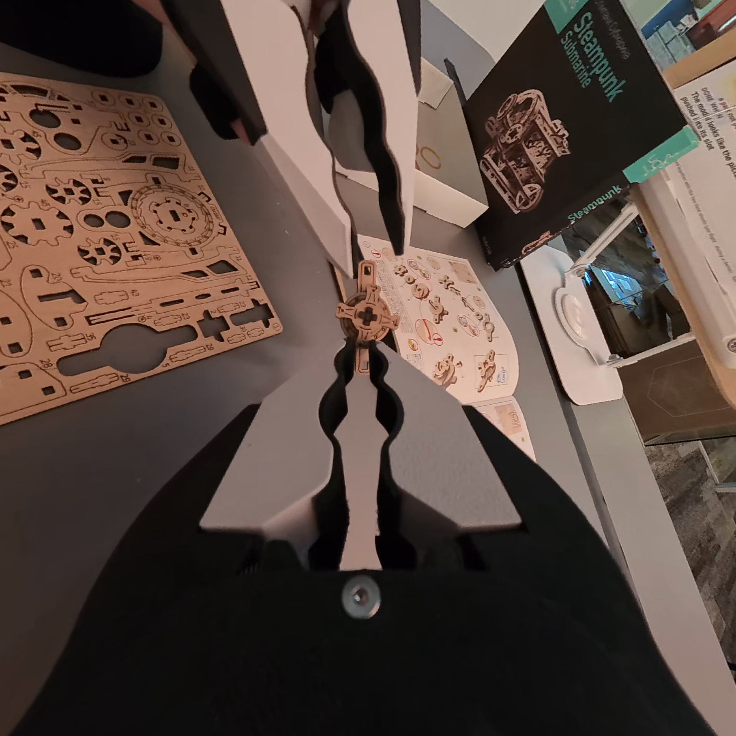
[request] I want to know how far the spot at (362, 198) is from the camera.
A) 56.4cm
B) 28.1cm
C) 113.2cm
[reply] B
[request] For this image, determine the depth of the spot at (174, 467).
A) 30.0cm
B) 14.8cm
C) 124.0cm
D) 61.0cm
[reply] B
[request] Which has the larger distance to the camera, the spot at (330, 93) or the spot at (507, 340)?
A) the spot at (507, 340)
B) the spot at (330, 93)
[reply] A
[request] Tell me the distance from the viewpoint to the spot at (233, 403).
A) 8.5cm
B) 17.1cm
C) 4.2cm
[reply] B
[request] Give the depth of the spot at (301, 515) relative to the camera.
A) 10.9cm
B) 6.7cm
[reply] B
